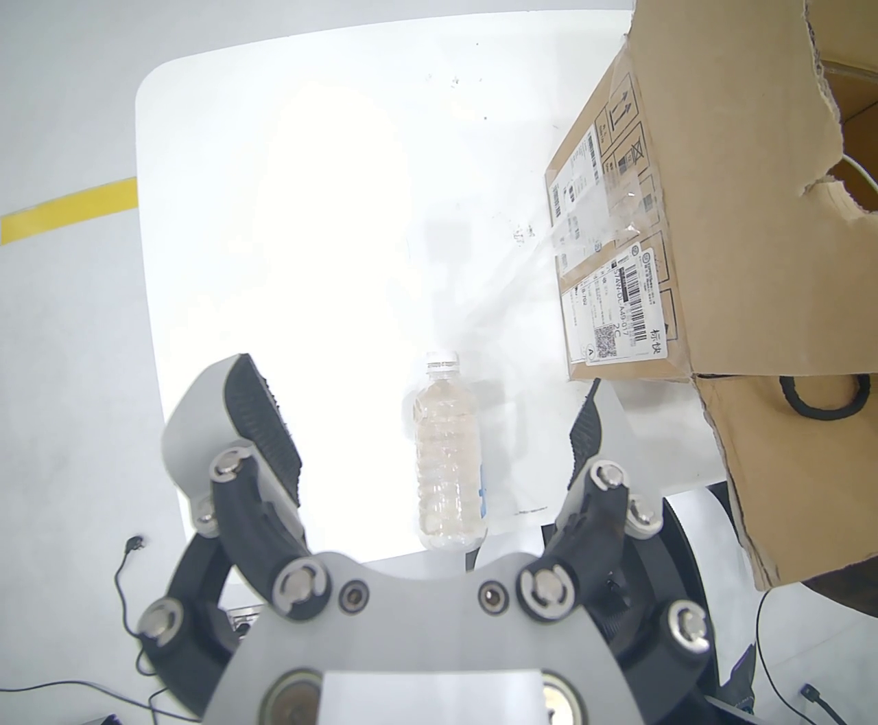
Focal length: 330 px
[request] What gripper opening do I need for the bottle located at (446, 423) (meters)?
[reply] about 0.058 meters
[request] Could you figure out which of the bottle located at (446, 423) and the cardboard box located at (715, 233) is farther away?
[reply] the bottle
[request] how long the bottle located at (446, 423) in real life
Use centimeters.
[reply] about 17.3 centimeters
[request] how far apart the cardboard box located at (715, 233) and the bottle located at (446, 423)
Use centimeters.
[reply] about 22.5 centimeters
